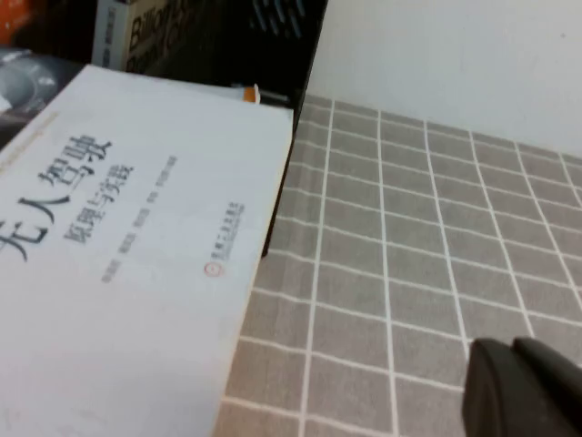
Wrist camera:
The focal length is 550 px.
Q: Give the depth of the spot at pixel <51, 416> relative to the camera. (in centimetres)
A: 15.4 centimetres
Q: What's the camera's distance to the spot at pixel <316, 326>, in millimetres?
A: 326 millimetres
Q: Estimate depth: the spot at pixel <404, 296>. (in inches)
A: 14.3 inches
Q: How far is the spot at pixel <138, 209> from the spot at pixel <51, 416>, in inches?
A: 3.4 inches
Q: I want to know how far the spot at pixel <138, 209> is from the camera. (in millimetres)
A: 218 millimetres
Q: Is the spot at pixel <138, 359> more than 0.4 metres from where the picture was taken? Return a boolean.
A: false
